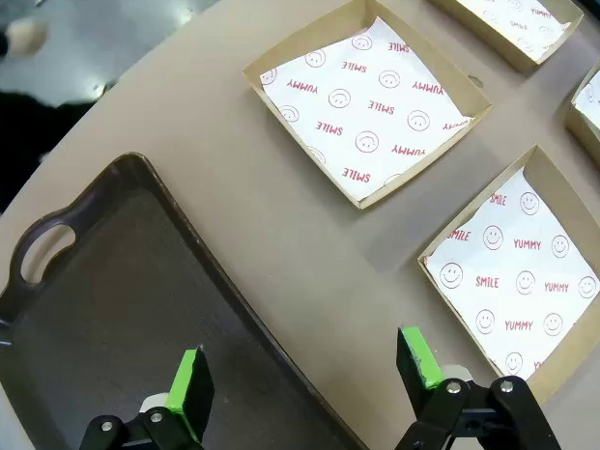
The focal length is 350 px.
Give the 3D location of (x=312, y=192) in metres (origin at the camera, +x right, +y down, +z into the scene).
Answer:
(0.009, -0.024, 0.256)

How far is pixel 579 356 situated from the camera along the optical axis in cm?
18.5

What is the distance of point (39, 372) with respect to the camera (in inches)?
10.11

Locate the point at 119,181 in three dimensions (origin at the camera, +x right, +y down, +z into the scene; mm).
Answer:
(-152, -38, 267)

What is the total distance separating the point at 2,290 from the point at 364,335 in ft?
1.231

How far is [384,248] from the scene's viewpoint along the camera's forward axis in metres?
0.242

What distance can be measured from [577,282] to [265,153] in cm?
27.5

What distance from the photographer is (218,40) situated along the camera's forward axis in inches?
11.60

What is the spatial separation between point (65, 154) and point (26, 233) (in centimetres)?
9.3

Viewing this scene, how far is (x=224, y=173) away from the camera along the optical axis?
0.876 feet

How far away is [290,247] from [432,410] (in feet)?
0.582

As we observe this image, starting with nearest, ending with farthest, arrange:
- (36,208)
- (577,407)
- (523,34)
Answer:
(577,407) → (523,34) → (36,208)

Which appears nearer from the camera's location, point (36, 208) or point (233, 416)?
point (233, 416)

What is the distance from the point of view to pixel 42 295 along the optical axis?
0.890 ft

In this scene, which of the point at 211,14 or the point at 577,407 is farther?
the point at 211,14

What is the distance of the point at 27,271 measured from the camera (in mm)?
276

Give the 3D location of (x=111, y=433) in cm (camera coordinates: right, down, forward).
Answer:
(-5.3, 5.9, 7.6)

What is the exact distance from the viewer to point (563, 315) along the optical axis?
0.703ft

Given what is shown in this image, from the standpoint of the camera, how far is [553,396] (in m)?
0.203

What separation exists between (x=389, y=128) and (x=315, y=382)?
0.640 ft

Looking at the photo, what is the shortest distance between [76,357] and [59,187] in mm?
165

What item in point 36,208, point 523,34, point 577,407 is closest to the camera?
point 577,407
